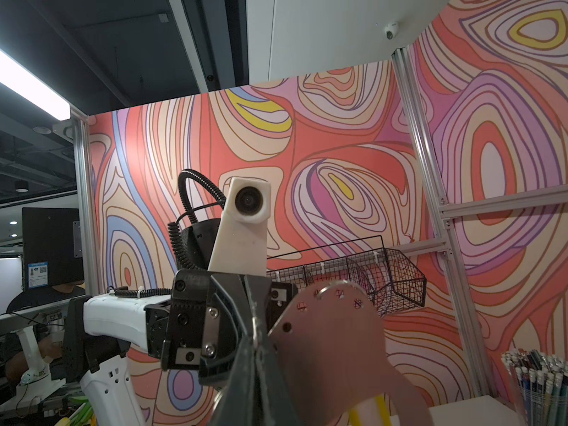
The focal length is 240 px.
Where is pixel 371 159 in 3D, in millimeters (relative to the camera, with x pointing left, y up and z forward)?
(-266, 158, 791)

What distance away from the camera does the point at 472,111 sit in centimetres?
66.5

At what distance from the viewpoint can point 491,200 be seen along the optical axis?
616mm

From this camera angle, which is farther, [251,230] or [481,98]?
[481,98]

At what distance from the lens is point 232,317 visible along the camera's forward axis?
13.2cm

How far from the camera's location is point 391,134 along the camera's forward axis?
81.0 cm

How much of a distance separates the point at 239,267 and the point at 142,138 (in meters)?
0.706

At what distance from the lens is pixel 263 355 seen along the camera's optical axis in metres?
0.079

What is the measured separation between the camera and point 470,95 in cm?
66.4

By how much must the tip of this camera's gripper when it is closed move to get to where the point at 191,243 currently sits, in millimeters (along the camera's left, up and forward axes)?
(87, 19, 153)

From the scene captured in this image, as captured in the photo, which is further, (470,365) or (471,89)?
(470,365)

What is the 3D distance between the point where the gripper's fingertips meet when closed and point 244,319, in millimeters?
23

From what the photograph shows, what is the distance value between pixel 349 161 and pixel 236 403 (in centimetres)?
77.5

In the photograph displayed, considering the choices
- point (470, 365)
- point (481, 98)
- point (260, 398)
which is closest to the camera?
point (260, 398)

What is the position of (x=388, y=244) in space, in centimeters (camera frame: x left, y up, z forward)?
(-30.5, -8.7, 76.1)

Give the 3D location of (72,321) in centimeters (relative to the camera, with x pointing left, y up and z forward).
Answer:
(33.6, -16.3, 33.7)

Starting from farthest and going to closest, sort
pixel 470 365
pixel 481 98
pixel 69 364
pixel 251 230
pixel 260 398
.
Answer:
pixel 470 365
pixel 481 98
pixel 69 364
pixel 251 230
pixel 260 398

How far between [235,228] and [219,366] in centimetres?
9.2

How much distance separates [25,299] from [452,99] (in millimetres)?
1328

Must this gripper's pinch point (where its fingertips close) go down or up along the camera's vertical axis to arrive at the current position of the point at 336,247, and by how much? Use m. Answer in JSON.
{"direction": "down", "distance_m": 0.045}

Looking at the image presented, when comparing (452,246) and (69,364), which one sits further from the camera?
(452,246)

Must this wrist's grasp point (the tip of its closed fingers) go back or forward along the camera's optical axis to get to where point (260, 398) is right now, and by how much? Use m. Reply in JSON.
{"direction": "back", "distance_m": 0.025}

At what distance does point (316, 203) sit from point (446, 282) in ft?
1.421

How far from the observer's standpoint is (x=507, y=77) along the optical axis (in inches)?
22.97

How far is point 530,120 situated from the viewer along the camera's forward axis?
559mm

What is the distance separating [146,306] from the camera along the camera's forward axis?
292 millimetres

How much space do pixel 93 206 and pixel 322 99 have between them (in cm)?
78.1
